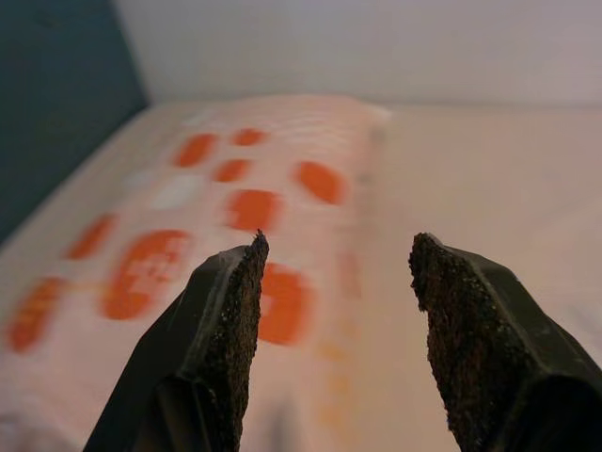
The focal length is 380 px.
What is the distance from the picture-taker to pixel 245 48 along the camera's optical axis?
88.8 cm

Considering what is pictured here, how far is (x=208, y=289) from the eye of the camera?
76 millimetres

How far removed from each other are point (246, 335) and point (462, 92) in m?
0.94

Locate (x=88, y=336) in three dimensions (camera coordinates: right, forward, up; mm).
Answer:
(-169, 303, -89)

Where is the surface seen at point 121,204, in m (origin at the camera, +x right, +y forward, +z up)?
(-0.195, 0.415, 0.021)

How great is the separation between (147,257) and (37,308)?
0.346 ft

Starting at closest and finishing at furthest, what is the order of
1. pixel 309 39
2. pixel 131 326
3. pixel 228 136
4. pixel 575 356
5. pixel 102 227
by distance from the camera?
pixel 575 356 < pixel 131 326 < pixel 102 227 < pixel 228 136 < pixel 309 39

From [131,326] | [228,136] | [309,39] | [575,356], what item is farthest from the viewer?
[309,39]

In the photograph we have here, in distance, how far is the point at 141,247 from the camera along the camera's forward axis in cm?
35.4

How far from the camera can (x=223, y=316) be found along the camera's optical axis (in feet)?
0.23

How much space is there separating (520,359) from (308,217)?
0.32 meters

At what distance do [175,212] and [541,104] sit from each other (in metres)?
0.87

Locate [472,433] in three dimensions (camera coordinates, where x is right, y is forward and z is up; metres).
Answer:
(0.033, 0.072, -0.040)

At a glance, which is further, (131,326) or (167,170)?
(167,170)

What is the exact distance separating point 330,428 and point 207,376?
257 millimetres

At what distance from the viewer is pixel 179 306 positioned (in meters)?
0.07

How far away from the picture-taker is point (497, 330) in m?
0.07

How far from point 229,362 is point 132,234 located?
33.8 cm

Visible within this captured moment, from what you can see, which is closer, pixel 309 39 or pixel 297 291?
pixel 297 291

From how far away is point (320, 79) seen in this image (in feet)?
2.98

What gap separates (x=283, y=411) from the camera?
0.27 metres

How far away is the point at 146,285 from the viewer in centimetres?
32.5

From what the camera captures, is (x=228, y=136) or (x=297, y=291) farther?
(x=228, y=136)
